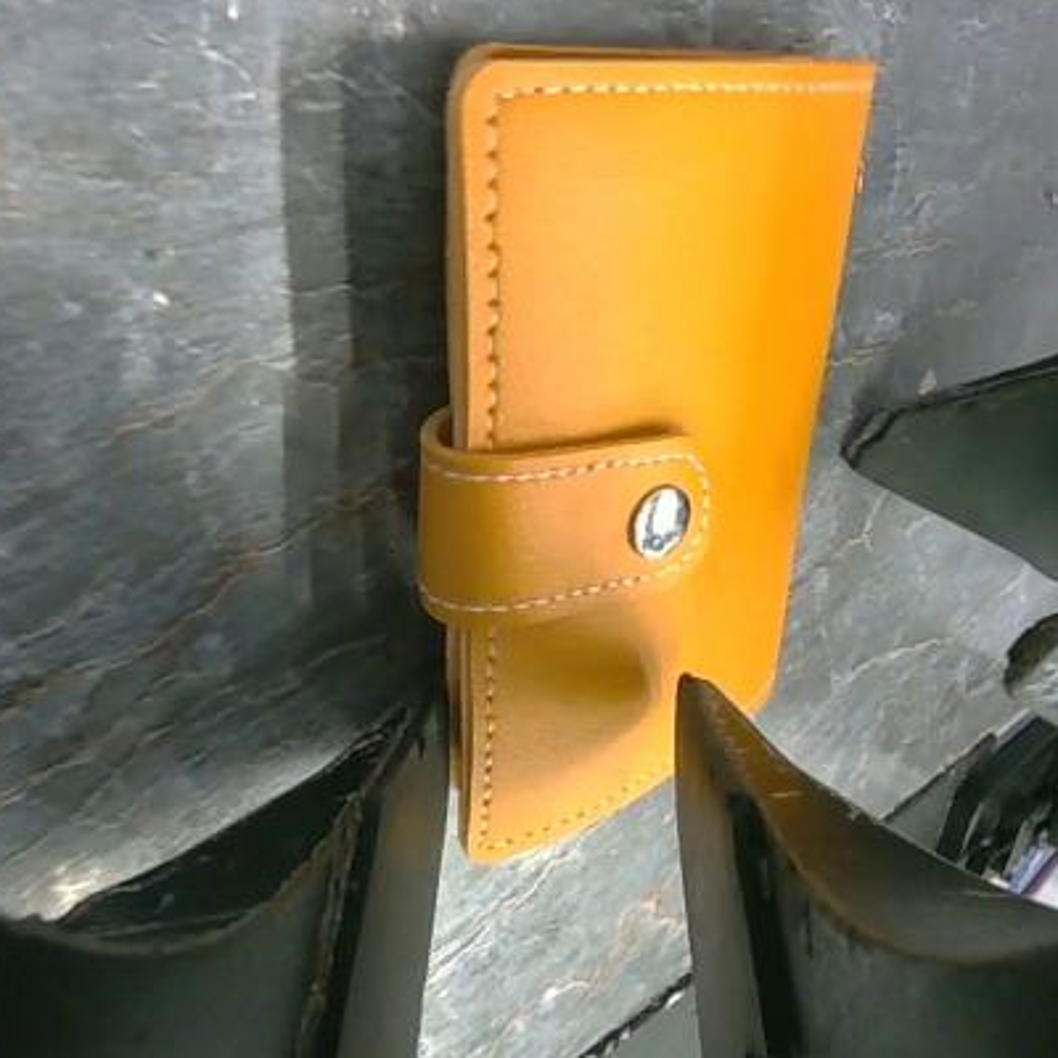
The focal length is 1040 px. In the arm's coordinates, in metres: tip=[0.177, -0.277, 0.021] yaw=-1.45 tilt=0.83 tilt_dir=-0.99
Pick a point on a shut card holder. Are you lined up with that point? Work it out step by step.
Shut card holder: pixel (636, 416)
Going straight down, the gripper lands at: (557, 714)
Error right in the picture ≈ 0.009 m
Error up in the picture ≈ 0.044 m
Picture right, in the arm's axes = (cos(yaw), sin(yaw)) = (cos(-1.45), sin(-1.45)) = (0.121, -0.993)
Picture up, in the arm's axes = (-sin(yaw), cos(yaw)) = (0.993, 0.121)
Move = error right * picture right + error up * picture up = 0.009 * (0.121, -0.993) + 0.044 * (0.993, 0.121) = (0.045, -0.004) m
New position = tip + move = (0.177, -0.277) + (0.045, -0.004) = (0.222, -0.281) m
Distance to move = sqrt(0.045^2 + (-0.004)^2) = 0.045 m
Lined up (within 0.02 m)? 0.045 >= 0.02, so no
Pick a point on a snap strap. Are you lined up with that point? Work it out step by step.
Snap strap: pixel (569, 509)
Going straight down, the gripper lands at: (557, 714)
Error right in the picture ≈ -0.004 m
Error up in the picture ≈ 0.038 m
Picture right, in the arm's axes = (cos(yaw), sin(yaw)) = (cos(-1.45), sin(-1.45)) = (0.121, -0.993)
Picture up, in the arm's axes = (-sin(yaw), cos(yaw)) = (0.993, 0.121)
Move = error right * picture right + error up * picture up = -0.004 * (0.121, -0.993) + 0.038 * (0.993, 0.121) = (0.037, 0.009) m
New position = tip + move = (0.177, -0.277) + (0.037, 0.009) = (0.214, -0.268) m
Distance to move = sqrt(0.037^2 + 0.009^2) = 0.038 m
Lined up (within 0.02 m)? 0.038 >= 0.02, so no
